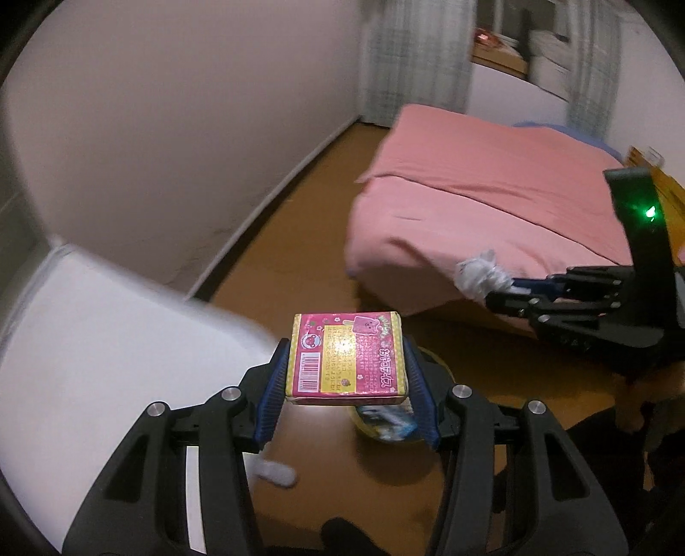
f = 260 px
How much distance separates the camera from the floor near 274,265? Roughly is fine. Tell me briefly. Along the camera's viewing axis, the floor near 274,265 is 106 cm out.
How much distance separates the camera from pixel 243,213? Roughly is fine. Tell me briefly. Along the camera's viewing axis, pixel 243,213 is 104 cm out.
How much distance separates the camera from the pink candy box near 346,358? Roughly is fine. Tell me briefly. Along the camera's viewing axis, the pink candy box near 346,358 is 10 cm out.
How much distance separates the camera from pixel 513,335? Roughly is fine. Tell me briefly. Along the camera's viewing axis, pixel 513,335 is 85 cm out.
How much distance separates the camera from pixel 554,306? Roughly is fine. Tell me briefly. Along the camera's viewing axis, pixel 554,306 is 13 cm out.
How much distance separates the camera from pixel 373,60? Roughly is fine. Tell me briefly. Along the camera's viewing axis, pixel 373,60 is 189 cm out.
